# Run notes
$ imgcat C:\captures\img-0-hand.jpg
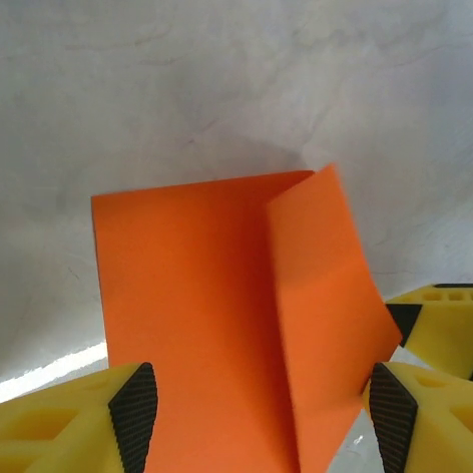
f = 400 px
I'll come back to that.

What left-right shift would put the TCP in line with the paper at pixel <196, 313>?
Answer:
left by 2.3 centimeters
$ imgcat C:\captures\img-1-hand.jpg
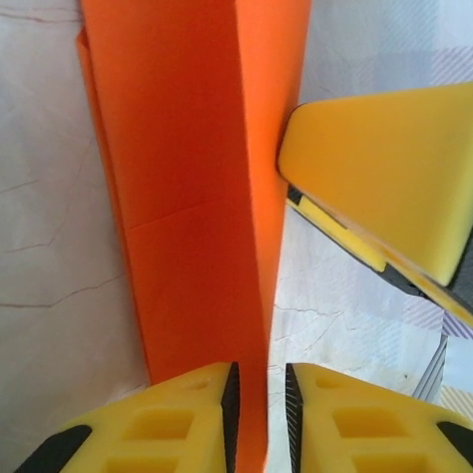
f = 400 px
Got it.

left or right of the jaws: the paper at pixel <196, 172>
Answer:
left
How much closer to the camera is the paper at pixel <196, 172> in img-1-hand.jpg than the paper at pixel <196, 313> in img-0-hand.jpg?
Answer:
6.5 centimeters
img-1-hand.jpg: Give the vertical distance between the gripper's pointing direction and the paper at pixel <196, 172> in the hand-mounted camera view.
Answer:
up by 5.1 centimeters
